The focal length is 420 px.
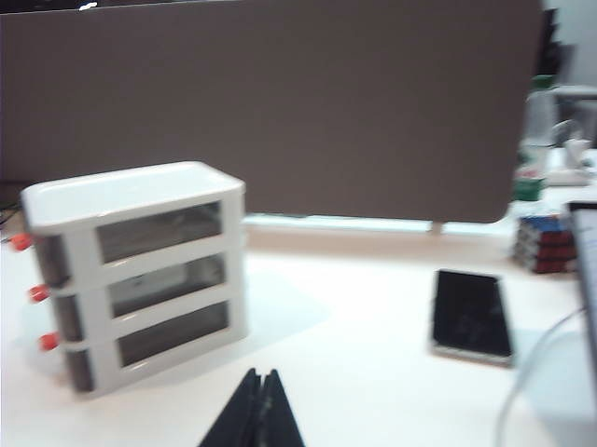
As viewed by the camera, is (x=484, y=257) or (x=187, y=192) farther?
(x=484, y=257)

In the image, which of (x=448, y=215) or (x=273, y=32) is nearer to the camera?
(x=273, y=32)

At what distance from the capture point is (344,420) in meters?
0.324

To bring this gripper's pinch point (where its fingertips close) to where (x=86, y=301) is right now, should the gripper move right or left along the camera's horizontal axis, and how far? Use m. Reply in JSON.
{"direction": "left", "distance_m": 0.159}

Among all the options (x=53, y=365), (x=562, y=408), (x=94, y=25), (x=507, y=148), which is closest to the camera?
(x=562, y=408)

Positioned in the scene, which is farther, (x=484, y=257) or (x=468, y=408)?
(x=484, y=257)

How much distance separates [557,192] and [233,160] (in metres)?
0.617

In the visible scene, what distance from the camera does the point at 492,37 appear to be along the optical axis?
528 millimetres

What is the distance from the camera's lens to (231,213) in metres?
0.381

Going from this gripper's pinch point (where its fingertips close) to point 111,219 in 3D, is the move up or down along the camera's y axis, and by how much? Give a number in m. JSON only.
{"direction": "up", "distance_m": 0.039}

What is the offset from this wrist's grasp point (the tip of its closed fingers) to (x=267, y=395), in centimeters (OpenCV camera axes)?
(0.1, 0.0, -0.4)

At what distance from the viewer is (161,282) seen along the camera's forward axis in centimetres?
36.9

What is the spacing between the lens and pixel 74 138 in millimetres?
723

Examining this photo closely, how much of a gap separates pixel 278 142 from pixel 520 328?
1.335 ft

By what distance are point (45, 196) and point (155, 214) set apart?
103 millimetres

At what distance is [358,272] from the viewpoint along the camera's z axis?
1.809 ft

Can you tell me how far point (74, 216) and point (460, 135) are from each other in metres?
0.484

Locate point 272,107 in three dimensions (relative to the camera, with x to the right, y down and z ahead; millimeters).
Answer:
(-46, -169, 625)

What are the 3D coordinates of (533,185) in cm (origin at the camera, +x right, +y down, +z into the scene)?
(35.9, -5.7, 66.8)

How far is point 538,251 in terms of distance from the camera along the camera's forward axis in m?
0.520

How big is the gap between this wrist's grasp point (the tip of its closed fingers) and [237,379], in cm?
29.8

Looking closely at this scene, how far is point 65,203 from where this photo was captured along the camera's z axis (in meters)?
0.346

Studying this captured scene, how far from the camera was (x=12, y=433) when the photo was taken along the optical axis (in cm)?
32.1

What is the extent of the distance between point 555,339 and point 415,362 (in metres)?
0.141

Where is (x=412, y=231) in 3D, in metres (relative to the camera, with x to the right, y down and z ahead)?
(0.173, 0.015, 0.675)

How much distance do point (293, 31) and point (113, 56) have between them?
0.284 meters

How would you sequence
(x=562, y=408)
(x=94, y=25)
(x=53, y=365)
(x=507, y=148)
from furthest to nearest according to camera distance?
(x=94, y=25) > (x=507, y=148) > (x=53, y=365) > (x=562, y=408)
